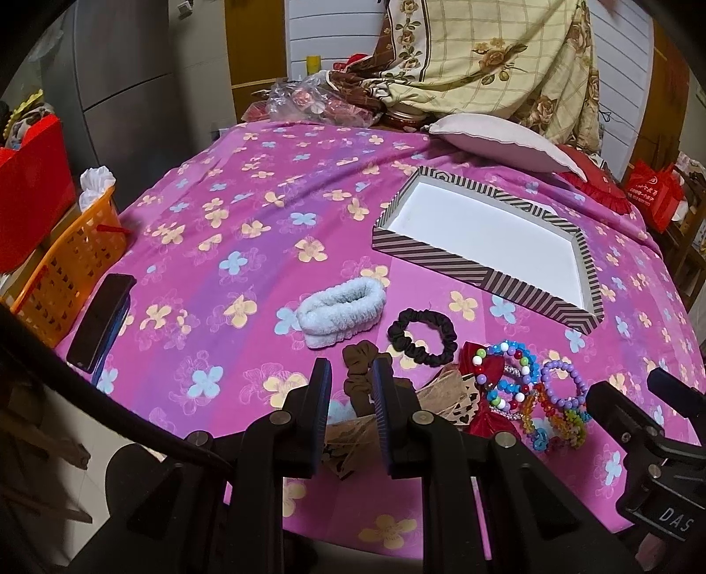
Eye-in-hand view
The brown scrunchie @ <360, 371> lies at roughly 0.221 m from the camera.
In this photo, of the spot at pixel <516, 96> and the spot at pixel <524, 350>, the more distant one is the spot at pixel <516, 96>.
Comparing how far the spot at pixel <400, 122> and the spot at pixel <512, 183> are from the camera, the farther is the spot at pixel <400, 122>.
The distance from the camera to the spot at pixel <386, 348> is 0.262 m.
